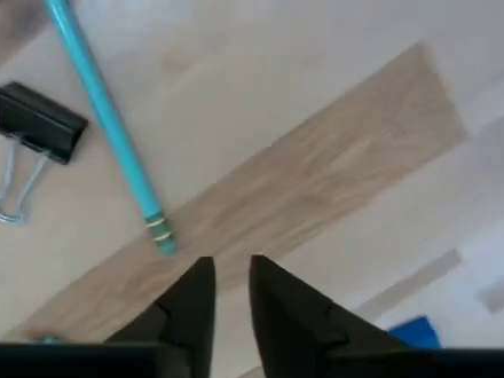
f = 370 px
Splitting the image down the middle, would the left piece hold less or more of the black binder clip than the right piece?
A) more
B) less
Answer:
A
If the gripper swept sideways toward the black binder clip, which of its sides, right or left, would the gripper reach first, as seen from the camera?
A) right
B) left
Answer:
A
